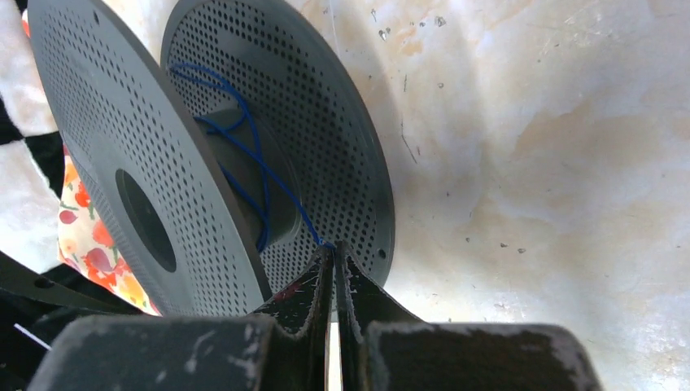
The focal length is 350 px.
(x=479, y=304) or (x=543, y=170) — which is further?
(x=479, y=304)

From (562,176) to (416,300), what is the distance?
87 millimetres

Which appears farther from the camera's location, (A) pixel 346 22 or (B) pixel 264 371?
(A) pixel 346 22

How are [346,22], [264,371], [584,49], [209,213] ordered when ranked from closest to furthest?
[264,371] → [584,49] → [209,213] → [346,22]

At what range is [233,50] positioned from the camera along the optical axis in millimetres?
162

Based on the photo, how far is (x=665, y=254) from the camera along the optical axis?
88 mm

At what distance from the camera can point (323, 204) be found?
0.162 meters

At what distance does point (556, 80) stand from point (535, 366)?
0.272 feet

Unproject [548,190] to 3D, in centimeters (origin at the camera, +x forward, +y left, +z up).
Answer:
(10.1, -5.9, 0.2)

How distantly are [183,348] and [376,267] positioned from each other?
0.133m

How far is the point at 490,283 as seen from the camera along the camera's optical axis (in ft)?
0.420

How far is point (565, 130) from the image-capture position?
9.2 centimetres

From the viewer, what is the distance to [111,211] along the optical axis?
0.197 m

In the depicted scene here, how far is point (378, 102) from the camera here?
0.130 metres

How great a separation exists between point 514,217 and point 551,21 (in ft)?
0.184

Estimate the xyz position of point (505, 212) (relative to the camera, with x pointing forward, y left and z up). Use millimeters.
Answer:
(113, -52, -5)

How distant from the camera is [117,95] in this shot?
116 mm
